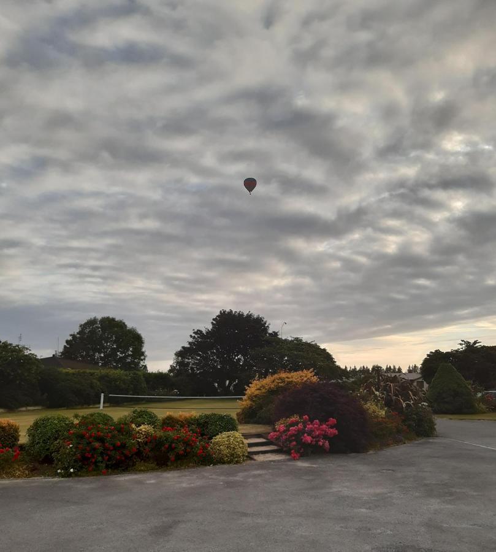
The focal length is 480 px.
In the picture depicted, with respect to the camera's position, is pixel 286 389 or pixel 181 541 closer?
pixel 181 541

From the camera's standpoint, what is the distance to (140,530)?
25.3 ft

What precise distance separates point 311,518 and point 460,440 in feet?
41.9

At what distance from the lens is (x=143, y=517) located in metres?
8.43

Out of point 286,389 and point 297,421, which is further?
point 286,389

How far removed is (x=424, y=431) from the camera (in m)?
19.4

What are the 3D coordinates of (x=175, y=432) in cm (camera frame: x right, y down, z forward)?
(-211, 452, 1392)

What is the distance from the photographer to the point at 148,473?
12.6 metres

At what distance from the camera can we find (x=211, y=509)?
350 inches

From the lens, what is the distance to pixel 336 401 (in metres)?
16.5

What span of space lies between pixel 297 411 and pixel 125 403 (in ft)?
83.3

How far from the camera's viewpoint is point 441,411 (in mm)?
32000

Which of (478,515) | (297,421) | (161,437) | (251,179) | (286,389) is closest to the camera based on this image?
(478,515)

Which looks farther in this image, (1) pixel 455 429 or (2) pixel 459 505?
(1) pixel 455 429

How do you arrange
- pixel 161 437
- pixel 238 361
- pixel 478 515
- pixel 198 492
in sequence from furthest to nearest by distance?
pixel 238 361 > pixel 161 437 > pixel 198 492 > pixel 478 515

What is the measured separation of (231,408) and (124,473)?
18.9 meters

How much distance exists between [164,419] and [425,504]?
28.3ft

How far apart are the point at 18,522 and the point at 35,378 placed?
27639 mm

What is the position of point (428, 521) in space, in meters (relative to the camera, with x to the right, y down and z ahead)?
(3.01, 4.08, 8.04)

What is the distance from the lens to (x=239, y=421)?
20953 millimetres

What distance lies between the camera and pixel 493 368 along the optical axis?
2217 inches

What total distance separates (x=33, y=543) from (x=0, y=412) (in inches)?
1056

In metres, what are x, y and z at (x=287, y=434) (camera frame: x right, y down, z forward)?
(1.24, 5.03, 15.30)
